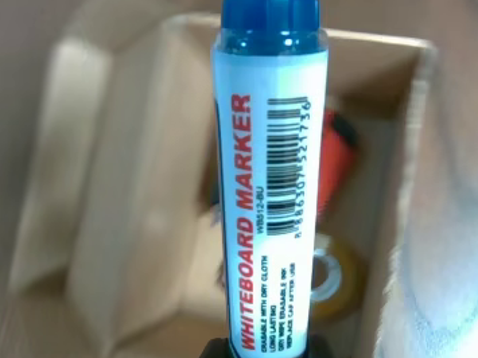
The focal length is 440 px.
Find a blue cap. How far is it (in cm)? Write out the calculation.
Location: (272, 8)
Opposite edges: (222, 8), (318, 8)
Apparent span = 318 - 222 = 96 px
True span ≈ 1.3 cm
Distance from the camera = focal length * true span / apparent span = 440 * 1.3 / 96 = 6.0 cm
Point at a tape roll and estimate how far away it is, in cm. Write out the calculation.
Location: (338, 268)
Opposite edges: (336, 319), (340, 243)
Apparent span = sqrt((340 - 336)^2 + (319 - 243)^2) = 76 px
True span ≈ 5.4 cm
Distance from the camera = focal length * true span / apparent span = 440 * 5.4 / 76 = 31.3 cm
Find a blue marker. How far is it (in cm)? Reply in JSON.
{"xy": [269, 53], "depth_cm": 5.8}
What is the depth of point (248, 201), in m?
0.067
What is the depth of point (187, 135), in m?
0.289
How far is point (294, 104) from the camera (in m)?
0.061
